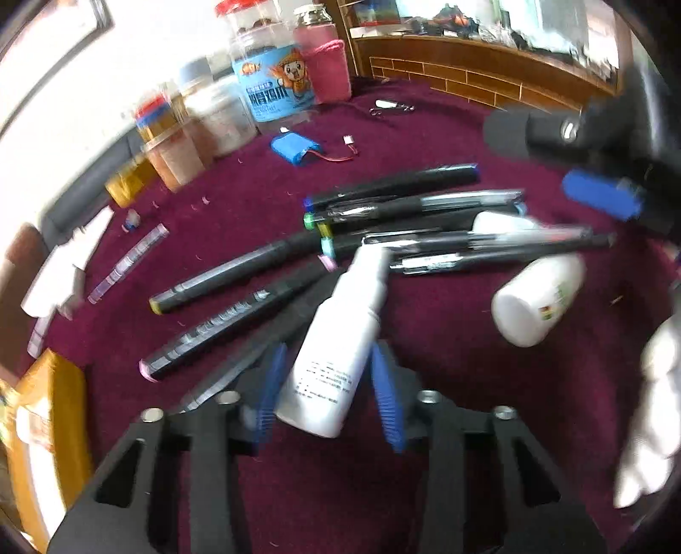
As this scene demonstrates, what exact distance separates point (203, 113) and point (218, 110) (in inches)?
0.84

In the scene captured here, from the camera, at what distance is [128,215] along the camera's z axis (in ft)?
1.074

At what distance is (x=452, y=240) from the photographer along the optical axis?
13.0 cm

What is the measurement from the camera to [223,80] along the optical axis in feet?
0.915

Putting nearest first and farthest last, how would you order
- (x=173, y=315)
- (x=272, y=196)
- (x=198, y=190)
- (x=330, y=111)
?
1. (x=173, y=315)
2. (x=272, y=196)
3. (x=198, y=190)
4. (x=330, y=111)

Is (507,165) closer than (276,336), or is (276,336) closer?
(276,336)

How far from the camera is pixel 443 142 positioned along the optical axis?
229mm

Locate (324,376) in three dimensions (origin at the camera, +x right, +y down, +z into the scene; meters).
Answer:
(-0.001, 0.040, 0.106)

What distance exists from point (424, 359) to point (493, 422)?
0.188ft

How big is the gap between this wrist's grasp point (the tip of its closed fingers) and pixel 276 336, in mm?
27

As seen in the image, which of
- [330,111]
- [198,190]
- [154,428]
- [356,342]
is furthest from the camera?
[330,111]

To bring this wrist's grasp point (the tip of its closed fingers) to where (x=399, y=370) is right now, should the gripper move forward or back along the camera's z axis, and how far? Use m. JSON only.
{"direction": "back", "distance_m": 0.038}

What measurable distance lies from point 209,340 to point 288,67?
328 mm

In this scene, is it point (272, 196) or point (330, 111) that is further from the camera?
point (330, 111)

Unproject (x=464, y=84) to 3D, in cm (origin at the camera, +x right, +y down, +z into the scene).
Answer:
(46.1, -66.1, 60.9)

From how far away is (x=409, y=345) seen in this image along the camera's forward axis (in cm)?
12.6

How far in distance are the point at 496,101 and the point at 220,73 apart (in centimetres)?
133.3

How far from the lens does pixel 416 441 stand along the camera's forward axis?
0.065 metres

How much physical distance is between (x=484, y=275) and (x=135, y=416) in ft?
0.822

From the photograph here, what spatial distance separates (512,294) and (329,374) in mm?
89

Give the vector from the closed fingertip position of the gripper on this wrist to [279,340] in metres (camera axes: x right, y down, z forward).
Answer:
(-0.025, -0.004, 0.002)

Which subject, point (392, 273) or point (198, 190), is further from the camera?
point (198, 190)

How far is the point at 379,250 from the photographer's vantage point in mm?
143

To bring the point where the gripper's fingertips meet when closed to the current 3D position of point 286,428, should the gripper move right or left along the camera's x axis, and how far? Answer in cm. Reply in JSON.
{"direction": "left", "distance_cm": 2.0}

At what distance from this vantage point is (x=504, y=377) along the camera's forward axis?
0.101 m

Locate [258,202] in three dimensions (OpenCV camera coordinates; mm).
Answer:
(-64, -73, 232)

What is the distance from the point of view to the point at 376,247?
144 millimetres
